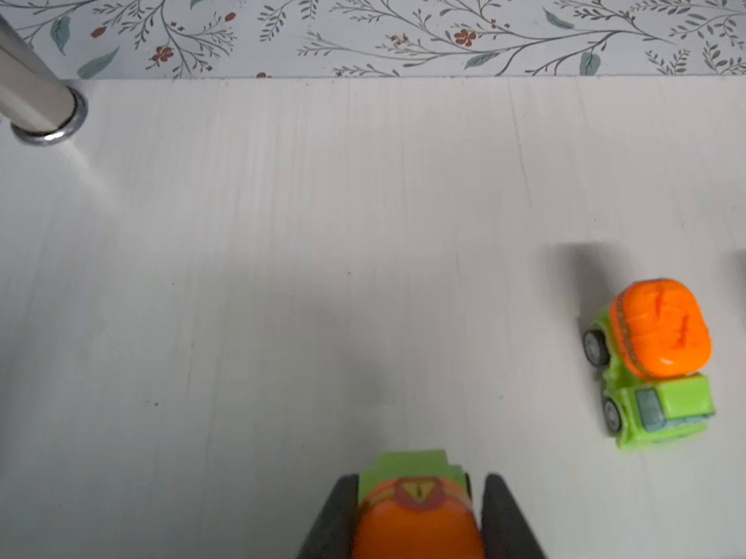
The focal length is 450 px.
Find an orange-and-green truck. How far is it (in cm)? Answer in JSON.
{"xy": [419, 558], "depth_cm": 7.3}
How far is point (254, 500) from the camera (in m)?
0.15
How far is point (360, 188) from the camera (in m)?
0.20
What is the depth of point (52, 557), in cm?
13.8
